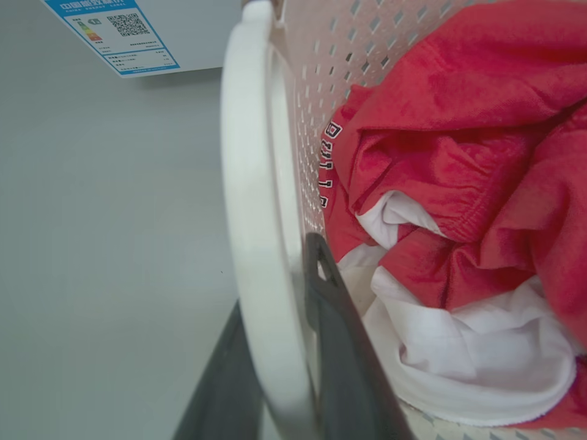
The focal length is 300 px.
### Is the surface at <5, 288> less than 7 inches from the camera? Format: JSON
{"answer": false}

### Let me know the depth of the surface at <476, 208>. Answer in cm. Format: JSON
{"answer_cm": 14.3}

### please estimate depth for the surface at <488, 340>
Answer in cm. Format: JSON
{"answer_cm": 14.0}

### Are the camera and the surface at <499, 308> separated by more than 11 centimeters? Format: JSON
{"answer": true}

